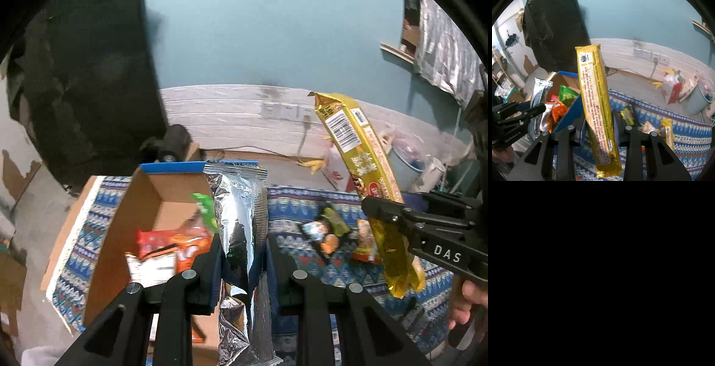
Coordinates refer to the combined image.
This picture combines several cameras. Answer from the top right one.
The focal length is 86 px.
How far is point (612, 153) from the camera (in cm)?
8.4
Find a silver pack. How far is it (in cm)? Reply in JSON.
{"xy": [539, 90], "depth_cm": 15.2}
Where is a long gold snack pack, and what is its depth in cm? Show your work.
Location: (595, 97)
Endpoints: (584, 113), (610, 108)
Apparent size = √((610 − 584)² + (113 − 108)²) = 26 px
Real size ≈ 2.9 cm
Depth = focal length × real size ÷ apparent size = 86 × 2.9 ÷ 26 = 9.6 cm
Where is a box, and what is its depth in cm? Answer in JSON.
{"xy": [562, 81], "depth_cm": 42.6}
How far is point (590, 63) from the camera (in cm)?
9.8
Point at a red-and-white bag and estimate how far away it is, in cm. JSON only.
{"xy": [672, 89], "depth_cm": 46.5}
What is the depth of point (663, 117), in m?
0.235
